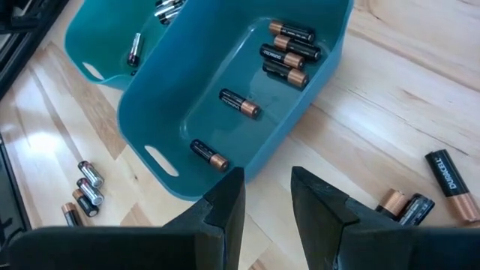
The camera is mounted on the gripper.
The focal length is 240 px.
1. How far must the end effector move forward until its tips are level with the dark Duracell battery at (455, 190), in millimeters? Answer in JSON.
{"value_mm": 46}
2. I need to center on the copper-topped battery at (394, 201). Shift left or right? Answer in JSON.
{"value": "right"}
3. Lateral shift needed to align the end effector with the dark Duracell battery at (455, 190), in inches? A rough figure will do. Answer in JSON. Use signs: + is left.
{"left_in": -5}
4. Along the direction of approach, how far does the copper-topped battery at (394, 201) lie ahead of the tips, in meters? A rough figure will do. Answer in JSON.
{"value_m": 0.06}
